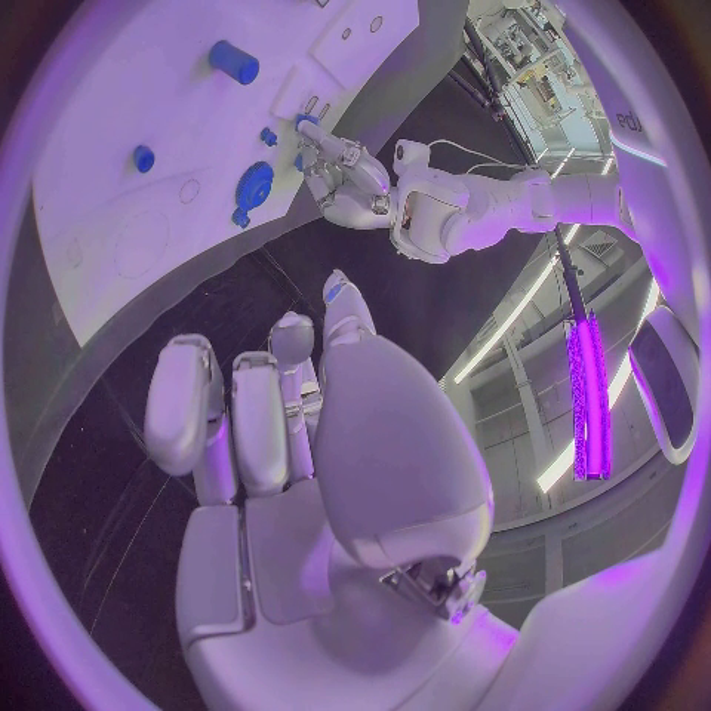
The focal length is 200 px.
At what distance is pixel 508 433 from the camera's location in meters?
2.119

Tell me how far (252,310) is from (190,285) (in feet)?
1.679

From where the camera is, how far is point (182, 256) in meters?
0.184

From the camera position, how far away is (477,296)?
111.2 cm

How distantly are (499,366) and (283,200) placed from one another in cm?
291.5

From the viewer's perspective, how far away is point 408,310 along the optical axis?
1126mm

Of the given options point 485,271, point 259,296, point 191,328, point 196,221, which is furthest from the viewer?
point 485,271

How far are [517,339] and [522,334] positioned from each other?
110mm

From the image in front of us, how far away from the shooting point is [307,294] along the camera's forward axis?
0.860m

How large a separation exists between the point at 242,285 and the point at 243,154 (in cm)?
61.9

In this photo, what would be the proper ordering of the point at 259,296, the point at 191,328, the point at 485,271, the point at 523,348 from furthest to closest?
the point at 523,348 → the point at 485,271 → the point at 259,296 → the point at 191,328

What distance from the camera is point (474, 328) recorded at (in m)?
1.179

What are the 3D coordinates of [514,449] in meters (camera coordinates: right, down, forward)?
(2.213, 1.015, 2.013)

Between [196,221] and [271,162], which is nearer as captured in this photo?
[196,221]

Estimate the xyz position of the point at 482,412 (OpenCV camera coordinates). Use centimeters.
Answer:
(186.0, 64.7, 239.0)

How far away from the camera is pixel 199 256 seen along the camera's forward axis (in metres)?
0.219

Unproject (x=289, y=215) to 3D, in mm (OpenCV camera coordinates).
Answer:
(-136, -254, 400)

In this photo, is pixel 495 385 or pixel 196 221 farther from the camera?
pixel 495 385

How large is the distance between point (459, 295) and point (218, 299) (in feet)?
4.177

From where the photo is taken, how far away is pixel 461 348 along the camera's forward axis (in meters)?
1.224

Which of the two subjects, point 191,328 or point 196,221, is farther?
point 191,328

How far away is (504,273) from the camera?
106.1cm

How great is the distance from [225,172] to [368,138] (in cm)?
41.9
